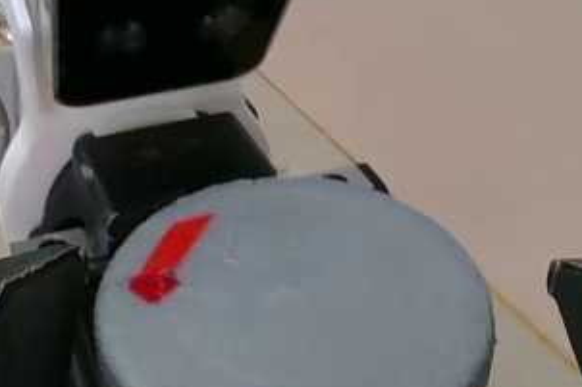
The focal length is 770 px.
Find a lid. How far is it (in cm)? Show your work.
Location: (293, 330)
Endpoints: (99, 343), (492, 343)
Size in the image = 492 − 99 = 393 px
Real size ≈ 4.5 cm
Depth = focal length × real size / size in the image = 770 × 4.5 / 393 = 8.8 cm
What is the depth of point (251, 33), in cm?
13.6
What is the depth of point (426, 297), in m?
0.092
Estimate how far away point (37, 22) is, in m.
0.126
